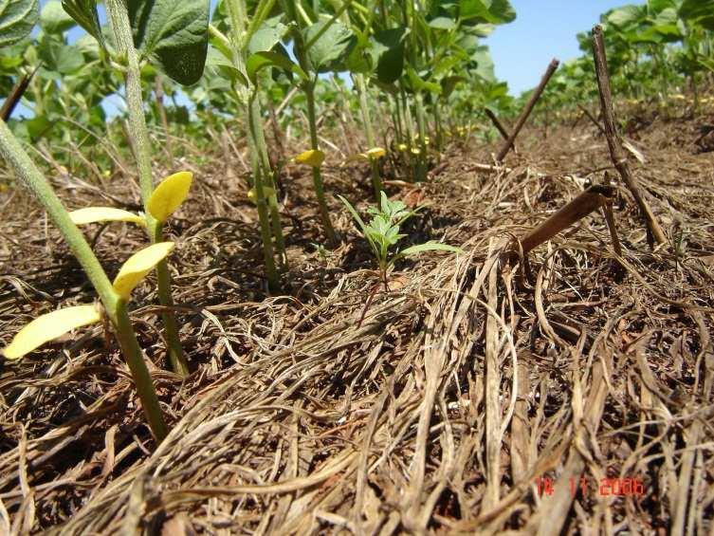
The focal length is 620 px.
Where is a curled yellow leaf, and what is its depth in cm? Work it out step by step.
Position in the image: (103, 215)
Edges: (69, 214), (142, 216)
Size in pixels = sqrt((142 - 69)^2 + (216 - 214)^2) = 73 px
True size ≈ 2.6 cm
Depth = focal length * true size / size in pixels = 620 * 2.6 / 73 = 22.1 cm
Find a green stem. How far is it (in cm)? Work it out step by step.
Position in the image: (261, 195)
Edges: (253, 91), (272, 290)
Size in pixels = sqrt((272 - 253)^2 + (290 - 91)^2) = 200 px
True size ≈ 10.6 cm
Depth = focal length * true size / size in pixels = 620 * 10.6 / 200 = 32.9 cm
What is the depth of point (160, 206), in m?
0.228
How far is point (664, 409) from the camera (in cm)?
21.6
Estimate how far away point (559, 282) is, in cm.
29.9
